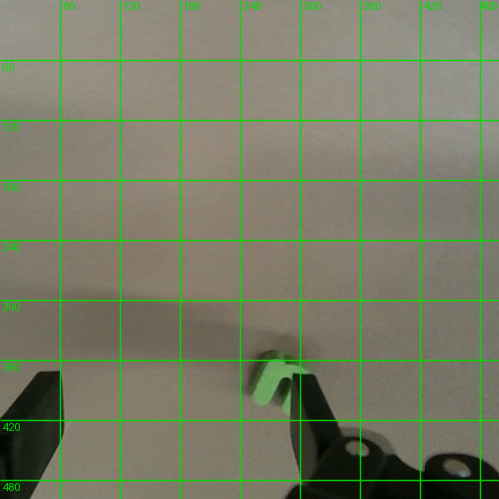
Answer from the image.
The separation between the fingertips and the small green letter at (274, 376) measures 6 centimetres.
